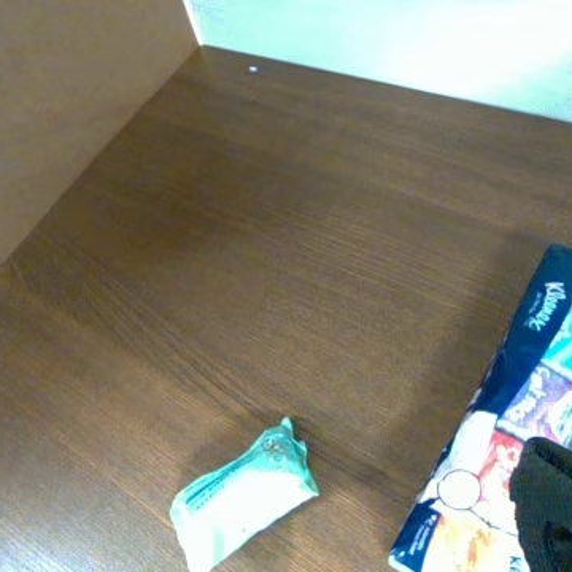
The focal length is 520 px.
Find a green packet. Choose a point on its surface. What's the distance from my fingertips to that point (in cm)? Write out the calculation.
Where the fingertips would meet: pixel (258, 470), depth ≈ 9.5 cm
Green packet: pixel (239, 498), depth ≈ 37.2 cm
Ahead = object depth − fingertip depth = 37.2 − 9.5 = 27.7 cm
Right of the fingertips ≈ -1.7 cm
Down from the fingertips ≈ 11.8 cm
Distance = √(ahead² + right² + down²) = √(27.7² + (-1.7)² + 11.8²) = 30.2 cm
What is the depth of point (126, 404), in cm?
47.9
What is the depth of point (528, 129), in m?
0.530
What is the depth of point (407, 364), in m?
0.435
